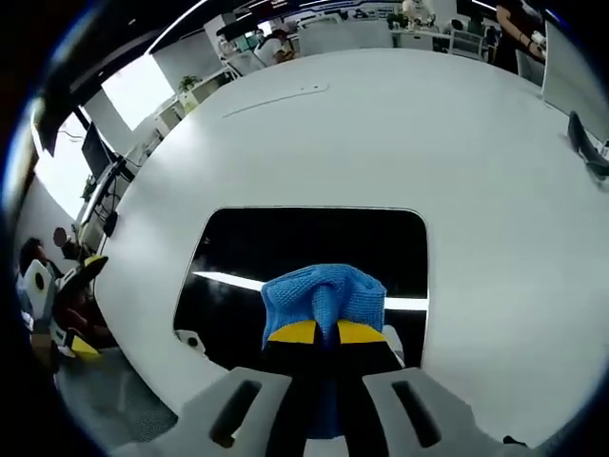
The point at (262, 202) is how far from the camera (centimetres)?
21.3 cm
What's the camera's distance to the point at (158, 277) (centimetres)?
20.8 cm
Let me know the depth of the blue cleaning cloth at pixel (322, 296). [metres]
0.107 m
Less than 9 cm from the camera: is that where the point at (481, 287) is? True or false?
false
